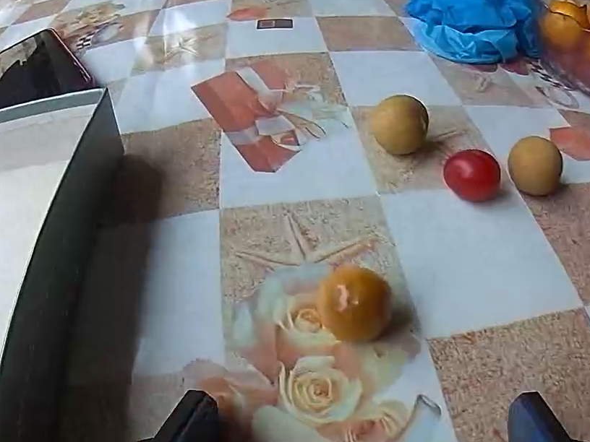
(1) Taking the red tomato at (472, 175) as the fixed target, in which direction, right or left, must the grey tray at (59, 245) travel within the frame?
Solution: right
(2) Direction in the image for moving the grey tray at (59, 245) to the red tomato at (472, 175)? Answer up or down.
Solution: up
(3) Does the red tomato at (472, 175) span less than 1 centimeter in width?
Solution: nope
